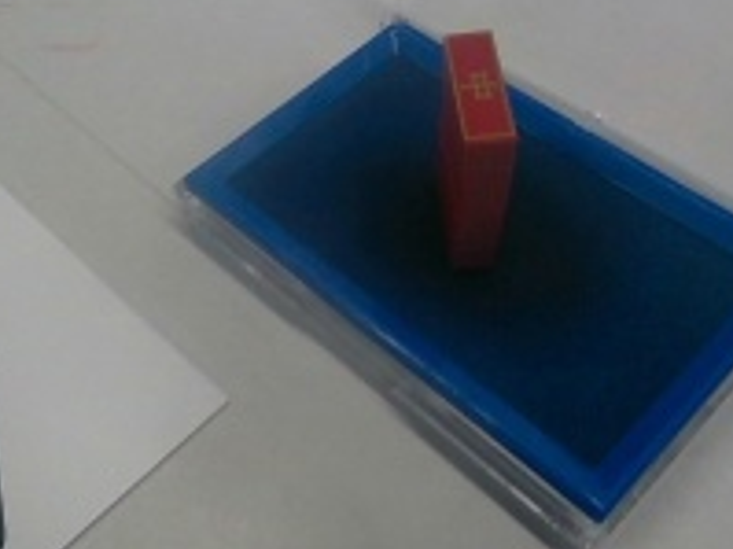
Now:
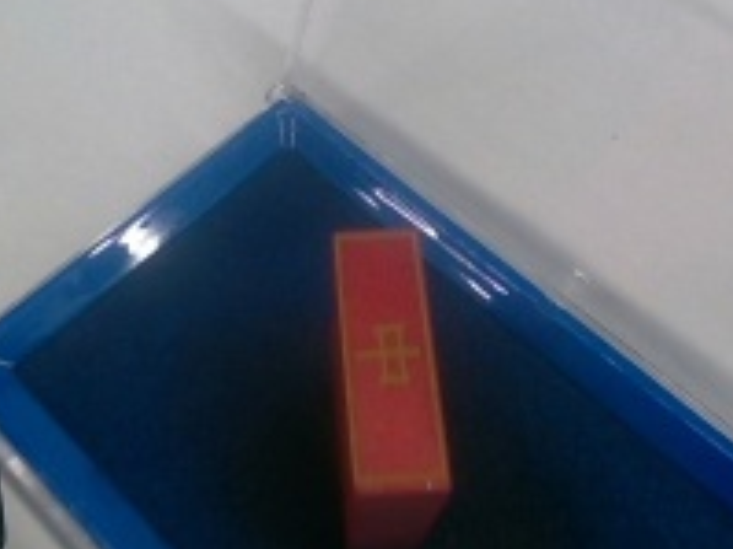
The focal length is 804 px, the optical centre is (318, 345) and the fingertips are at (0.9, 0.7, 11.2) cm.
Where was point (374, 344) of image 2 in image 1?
[470, 82]
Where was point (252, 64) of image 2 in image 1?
[363, 17]
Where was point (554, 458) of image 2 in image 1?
[585, 215]
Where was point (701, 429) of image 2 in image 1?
[687, 194]
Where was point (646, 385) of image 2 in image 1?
[647, 171]
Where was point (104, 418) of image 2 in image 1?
[288, 204]
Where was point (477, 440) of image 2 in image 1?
[532, 206]
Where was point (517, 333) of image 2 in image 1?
[555, 146]
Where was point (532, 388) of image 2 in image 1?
[567, 177]
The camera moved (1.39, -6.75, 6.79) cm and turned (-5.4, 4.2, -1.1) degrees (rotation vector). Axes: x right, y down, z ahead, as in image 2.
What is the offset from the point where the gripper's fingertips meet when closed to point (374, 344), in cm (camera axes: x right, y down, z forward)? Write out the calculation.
Match in image 1: (470, 82)
Lens distortion: small
Without the rotation = (470, 82) rotated by (5.4, -4.2, 1.1) degrees = (420, 1)
Disparity in y = 1 - 344 = -343 px
Pixels from centre = 1 - 345 = -344 px
Depth = (focal length * move down - pixels from centre * move ahead) / disparity = (804 * (-6.75) - (-344) * 6.79) / (-343) = (-5427 - (-2335.76)) / (-343) = -3091.24 / (-343) = 9.0 cm
Right of the camera = (x - centre x) * depth / focal length = (374 - 318) * 9.0 / 804 = 0.6 cm
Down from the camera = (y - centre y) * depth / focal length = (344 - 345) * 9.0 / 804 = 0.0 cm
Offset = (right, down, depth) - fingertips = (0.6, 0.0, 9.0) - (0.9, 0.7, 11.2) = (-0.3, -0.7, -2.2) cm
Would closing now pinch that exact spot? maybe
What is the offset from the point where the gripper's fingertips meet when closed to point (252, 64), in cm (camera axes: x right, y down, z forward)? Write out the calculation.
Match in image 1: (363, 17)
Lens distortion: small
Without the rotation = (363, 17) rotated by (5.4, -4.2, 1.1) degrees = (312, -74)
Disparity in y = -74 - 64 = -138 px
Pixels from centre = -74 - 345 = -419 px
Depth = (focal length * move down - pixels from centre * move ahead) / disparity = (804 * (-6.75) - (-419) * 6.79) / (-138) = (-5427 - (-2845.01)) / (-138) = -2581.99 / (-138) = 18.7 cm
Right of the camera = (x - centre x) * depth / focal length = (252 - 318) * 18.7 / 804 = -1.5 cm
Down from the camera = (y - centre y) * depth / focal length = (64 - 345) * 18.7 / 804 = -6.5 cm
Offset = (right, down, depth) - fingertips = (-1.5, -6.5, 18.7) - (0.9, 0.7, 11.2) = (-2.4, -7.2, 7.5) cm
Would closing now pinch that exact spot? no
